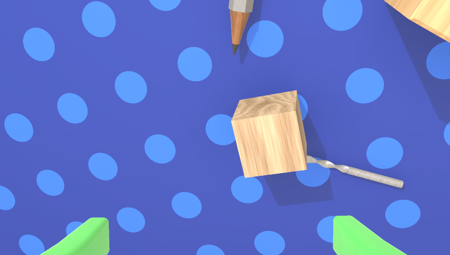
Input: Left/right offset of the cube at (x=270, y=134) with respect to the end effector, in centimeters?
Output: 2.2 right
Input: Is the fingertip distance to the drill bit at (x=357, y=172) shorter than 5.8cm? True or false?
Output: False
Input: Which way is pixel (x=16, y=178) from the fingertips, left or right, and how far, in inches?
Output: 4.8 left
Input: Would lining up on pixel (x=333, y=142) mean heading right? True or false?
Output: True
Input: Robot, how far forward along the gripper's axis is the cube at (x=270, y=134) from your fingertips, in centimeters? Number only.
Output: 4.8
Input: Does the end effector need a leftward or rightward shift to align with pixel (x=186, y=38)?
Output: left
